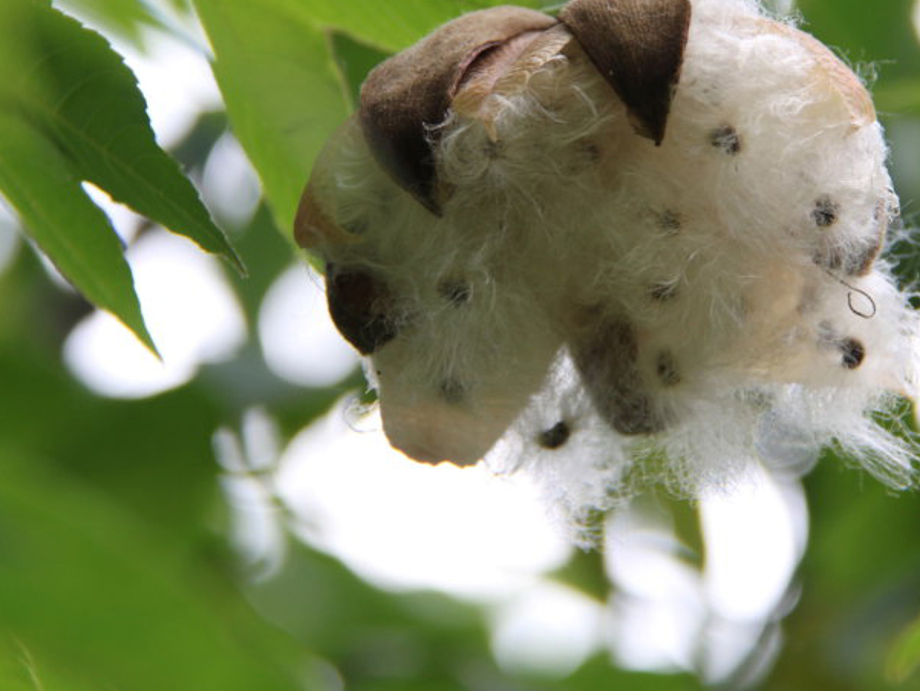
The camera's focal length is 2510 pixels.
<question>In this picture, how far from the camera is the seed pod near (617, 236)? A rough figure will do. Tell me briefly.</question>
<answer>That's 340 millimetres.</answer>
